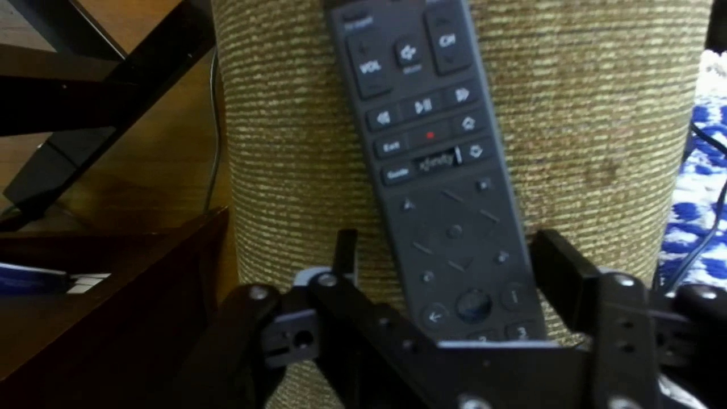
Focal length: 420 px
- Next, the distance between the point at (74,203) and the point at (546,187). (in cm)
- 104.5 cm
- How much is the distance from the point at (214,235) to the point at (441,298), in cm?
- 78.8 cm
- How far away from the viewer does the point at (571,144) sit, in cm?
- 15.7 cm
- Say the depth of the point at (546,187). (in cm)
- 16.0 cm
- How far is the point at (214,235) from where the picture was taken, in cm?
- 85.6 cm
- how far the point at (21,35) from the point at (571,144)
(in cm)
- 101.9 cm
- At what distance from the camera does the point at (441,298) appear, in cm?
- 14.5 cm
- the depth at the point at (21,35), in cm?
- 79.5 cm
